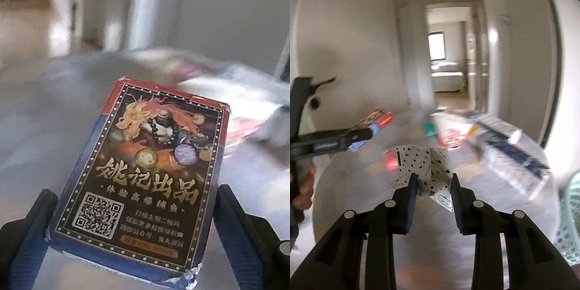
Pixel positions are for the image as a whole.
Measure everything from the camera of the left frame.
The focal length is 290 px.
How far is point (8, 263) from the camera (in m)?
0.070
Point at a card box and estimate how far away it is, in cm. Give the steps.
Location: (144, 181)
Endpoints: (78, 161), (215, 200)
Size in the image = √((215 − 78)² + (200 − 161)²) = 142 px
Actual size ≈ 5.8 cm
Depth = focal length × actual size ÷ size in the image = 290 × 5.8 ÷ 142 = 11.8 cm
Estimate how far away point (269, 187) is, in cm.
27.4
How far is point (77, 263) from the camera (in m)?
0.192
